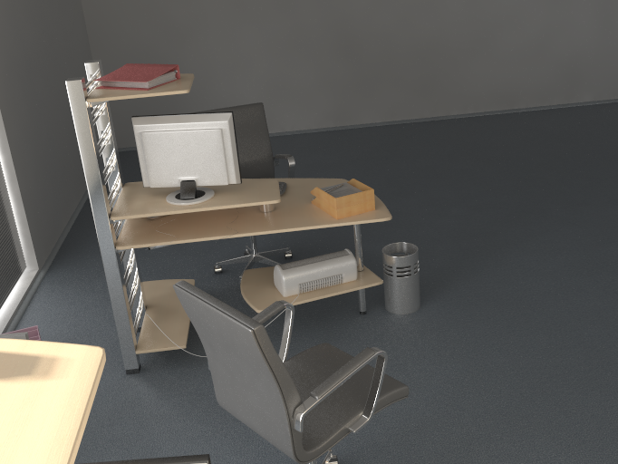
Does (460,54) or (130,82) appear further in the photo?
(460,54)

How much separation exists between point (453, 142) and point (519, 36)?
5.08ft

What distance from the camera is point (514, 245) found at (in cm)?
540

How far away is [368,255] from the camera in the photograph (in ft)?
17.9

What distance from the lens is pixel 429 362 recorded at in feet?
13.6

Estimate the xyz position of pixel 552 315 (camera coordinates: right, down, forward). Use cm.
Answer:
(137, 47, 446)

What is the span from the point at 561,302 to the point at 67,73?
4.67 meters

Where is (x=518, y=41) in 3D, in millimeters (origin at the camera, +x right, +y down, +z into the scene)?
(2203, -2003, 8378)

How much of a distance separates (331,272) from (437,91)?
4659 mm

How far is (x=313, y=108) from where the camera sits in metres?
8.49

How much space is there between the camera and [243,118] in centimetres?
529

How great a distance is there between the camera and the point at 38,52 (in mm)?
6235

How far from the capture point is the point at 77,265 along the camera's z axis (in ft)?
18.8

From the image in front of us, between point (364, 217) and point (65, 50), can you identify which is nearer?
point (364, 217)

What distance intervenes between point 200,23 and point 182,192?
4.44 metres

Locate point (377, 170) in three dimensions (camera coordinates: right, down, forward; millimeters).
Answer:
(612, -546, 7156)

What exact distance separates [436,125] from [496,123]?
24.3 inches

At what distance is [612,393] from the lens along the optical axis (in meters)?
3.72

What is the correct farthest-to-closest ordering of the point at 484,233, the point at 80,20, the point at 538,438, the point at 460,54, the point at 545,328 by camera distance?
the point at 460,54, the point at 80,20, the point at 484,233, the point at 545,328, the point at 538,438

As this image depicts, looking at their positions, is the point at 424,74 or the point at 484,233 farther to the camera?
the point at 424,74

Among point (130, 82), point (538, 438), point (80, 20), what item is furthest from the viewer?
point (80, 20)

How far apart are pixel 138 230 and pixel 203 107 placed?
4390mm

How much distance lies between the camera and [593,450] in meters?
3.36
